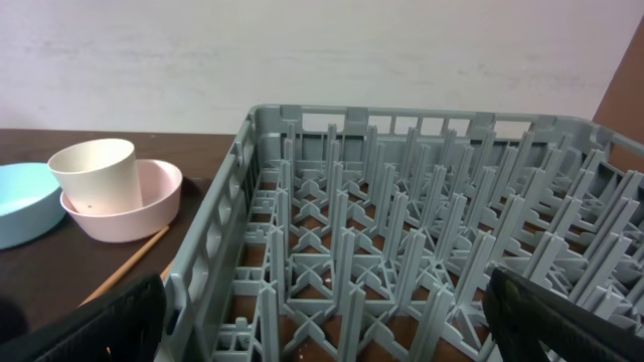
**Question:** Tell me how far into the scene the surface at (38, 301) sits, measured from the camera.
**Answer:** ~28.1 cm

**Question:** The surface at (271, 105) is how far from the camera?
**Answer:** ~44.5 cm

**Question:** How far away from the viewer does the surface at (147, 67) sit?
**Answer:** ~54.2 cm

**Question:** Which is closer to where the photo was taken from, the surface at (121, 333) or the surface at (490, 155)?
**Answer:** The surface at (121, 333)

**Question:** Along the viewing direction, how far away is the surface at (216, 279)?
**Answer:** ~25.0 cm

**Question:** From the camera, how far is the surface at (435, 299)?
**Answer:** ~20.7 cm

